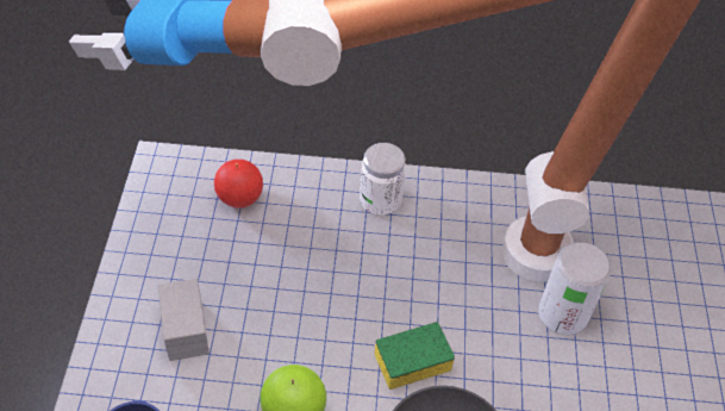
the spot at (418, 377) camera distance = 109.9 centimetres
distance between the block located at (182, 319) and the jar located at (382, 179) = 32.8 centimetres
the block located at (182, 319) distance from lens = 108.7 centimetres
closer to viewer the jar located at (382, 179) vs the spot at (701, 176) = the jar located at (382, 179)
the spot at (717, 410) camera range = 110.4 centimetres
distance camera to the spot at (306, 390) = 101.9 centimetres
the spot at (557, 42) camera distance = 244.5 centimetres
